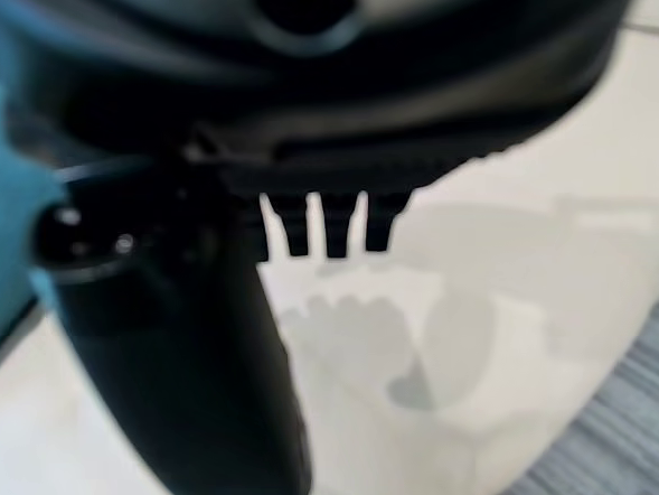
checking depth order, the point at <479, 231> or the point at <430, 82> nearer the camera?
Closer: the point at <430, 82>
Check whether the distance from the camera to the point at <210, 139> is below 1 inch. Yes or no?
no
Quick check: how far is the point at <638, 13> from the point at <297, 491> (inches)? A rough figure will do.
roughly 17 inches
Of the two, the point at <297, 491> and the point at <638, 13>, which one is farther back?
The point at <638, 13> lies farther out.
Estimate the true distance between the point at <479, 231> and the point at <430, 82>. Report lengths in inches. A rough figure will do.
Looks like 9 inches.
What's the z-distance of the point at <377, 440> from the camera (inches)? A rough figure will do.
It's 9 inches away.
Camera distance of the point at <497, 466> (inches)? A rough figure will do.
That's 9 inches.
